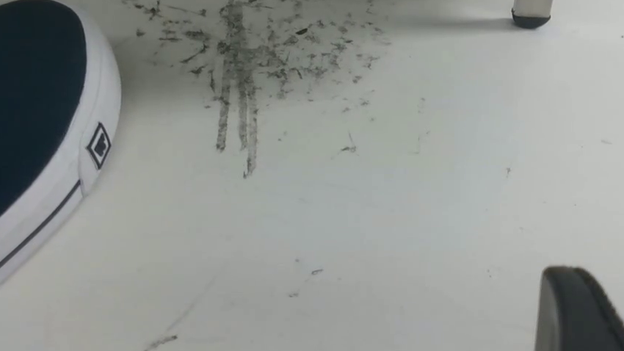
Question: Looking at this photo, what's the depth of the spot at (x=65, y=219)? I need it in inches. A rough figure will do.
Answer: 12 inches

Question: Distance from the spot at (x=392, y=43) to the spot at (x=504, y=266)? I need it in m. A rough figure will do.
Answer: 0.16 meters

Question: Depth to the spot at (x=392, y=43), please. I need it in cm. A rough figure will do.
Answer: 36 centimeters

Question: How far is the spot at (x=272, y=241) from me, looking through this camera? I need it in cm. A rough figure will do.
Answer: 27 centimeters

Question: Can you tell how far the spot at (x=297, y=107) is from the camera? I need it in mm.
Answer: 331 millimeters

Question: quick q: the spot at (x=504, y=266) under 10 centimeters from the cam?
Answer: no

